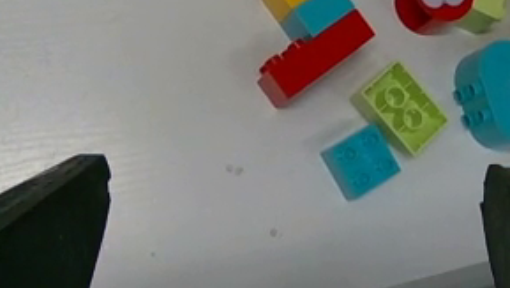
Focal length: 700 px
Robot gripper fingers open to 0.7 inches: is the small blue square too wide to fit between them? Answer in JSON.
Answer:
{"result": true}
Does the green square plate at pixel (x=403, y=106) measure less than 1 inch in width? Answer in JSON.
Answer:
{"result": false}
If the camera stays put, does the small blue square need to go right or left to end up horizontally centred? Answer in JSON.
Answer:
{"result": "left"}
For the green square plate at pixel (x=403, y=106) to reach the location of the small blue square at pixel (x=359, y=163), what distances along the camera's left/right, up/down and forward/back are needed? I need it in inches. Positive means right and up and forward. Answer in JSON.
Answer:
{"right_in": -1.0, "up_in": -1.2, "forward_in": -0.7}
